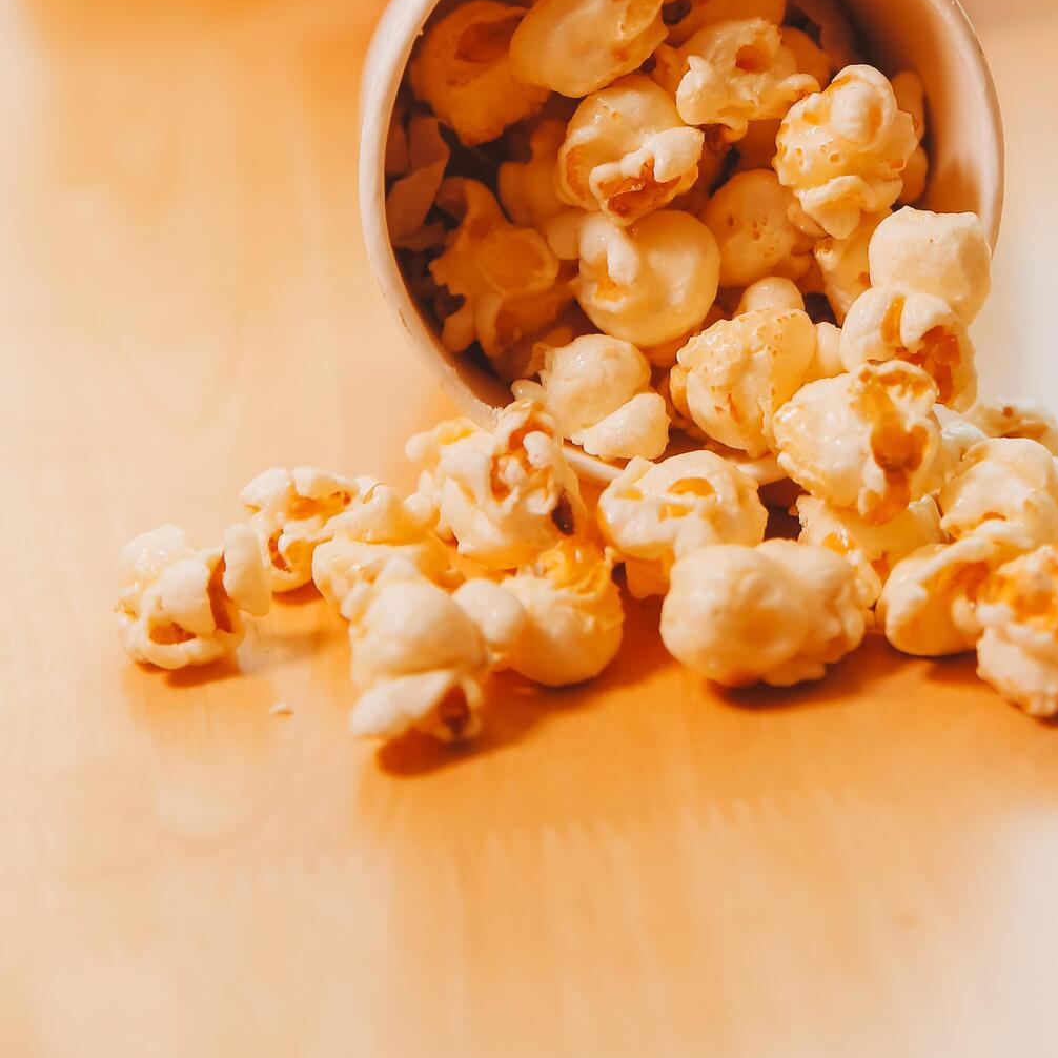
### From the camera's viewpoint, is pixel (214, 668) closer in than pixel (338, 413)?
Yes.

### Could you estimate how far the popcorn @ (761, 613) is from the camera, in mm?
About 409 millimeters.

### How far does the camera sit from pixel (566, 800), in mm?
About 400 millimeters.

